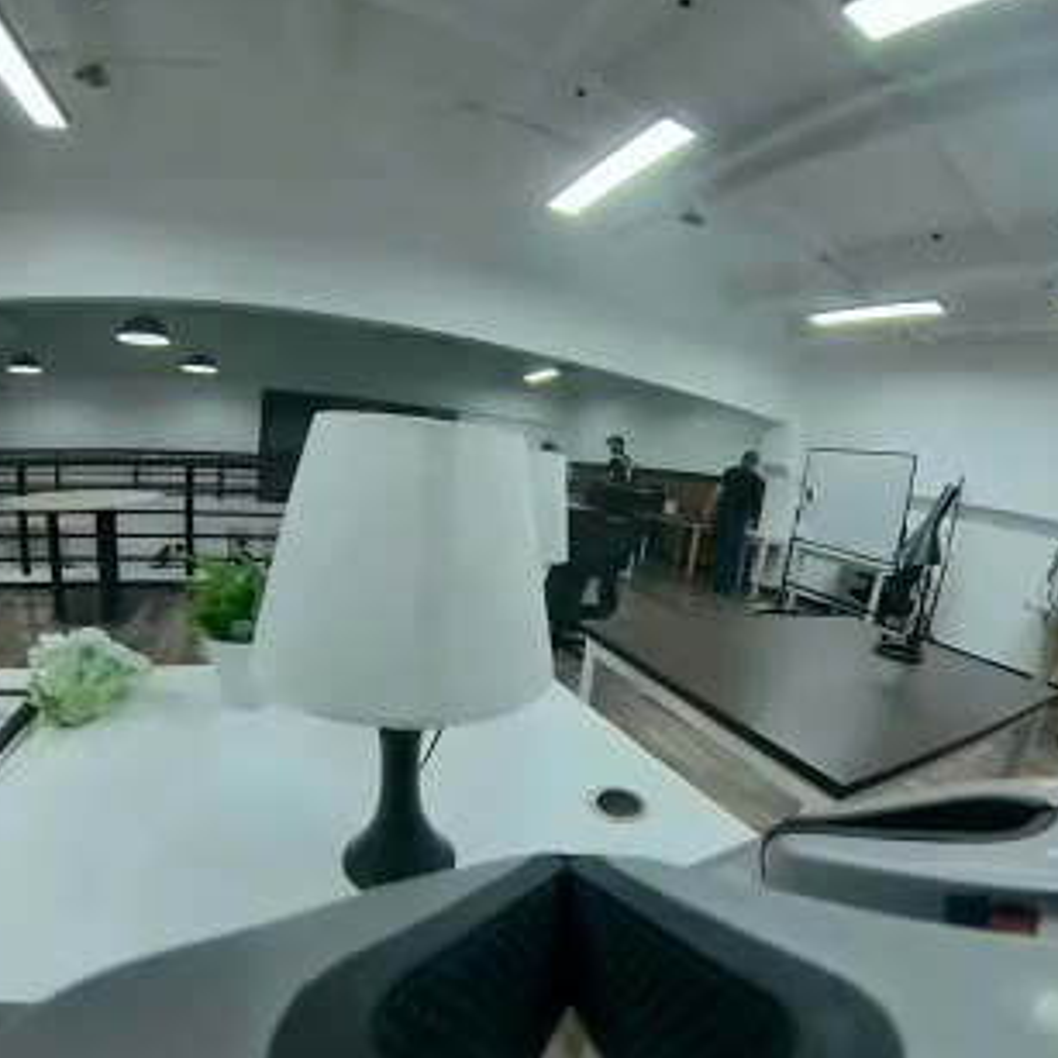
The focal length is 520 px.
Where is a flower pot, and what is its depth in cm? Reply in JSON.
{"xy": [232, 656], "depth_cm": 59.1}
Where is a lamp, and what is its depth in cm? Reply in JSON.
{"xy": [401, 608], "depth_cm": 27.1}
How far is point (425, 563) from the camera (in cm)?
27.4
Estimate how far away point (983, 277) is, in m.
2.958
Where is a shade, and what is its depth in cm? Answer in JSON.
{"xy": [546, 466], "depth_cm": 78.3}
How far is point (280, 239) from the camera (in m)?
2.889
